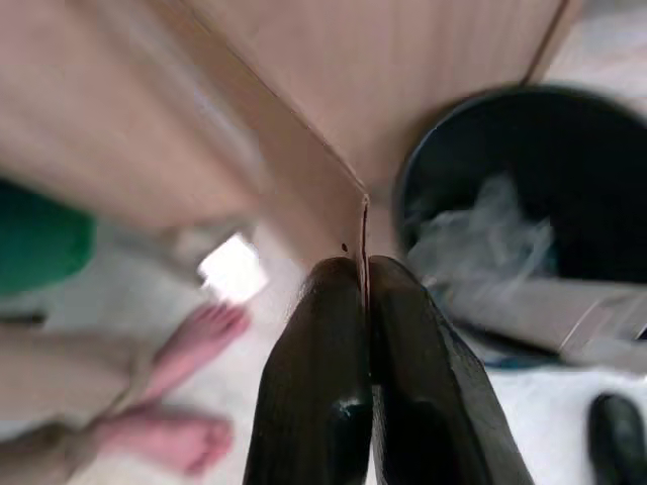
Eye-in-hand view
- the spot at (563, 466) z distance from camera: 58.6 centimetres
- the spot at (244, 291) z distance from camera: 72.4 centimetres
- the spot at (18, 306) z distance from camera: 83.9 centimetres
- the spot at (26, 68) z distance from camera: 30.4 centimetres
